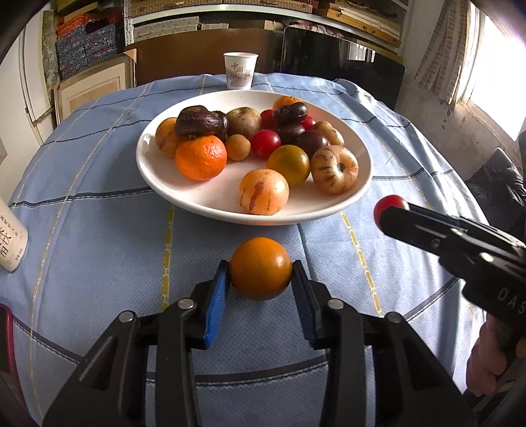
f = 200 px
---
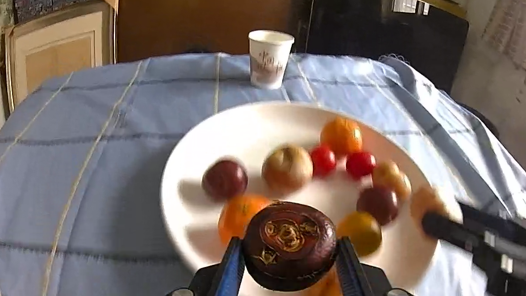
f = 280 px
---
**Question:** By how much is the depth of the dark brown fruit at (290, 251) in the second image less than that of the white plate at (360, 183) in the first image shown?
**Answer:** 5.9 centimetres.

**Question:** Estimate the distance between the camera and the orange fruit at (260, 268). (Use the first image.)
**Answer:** 10.7 centimetres.

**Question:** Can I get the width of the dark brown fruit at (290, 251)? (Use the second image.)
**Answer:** 4.0 centimetres.

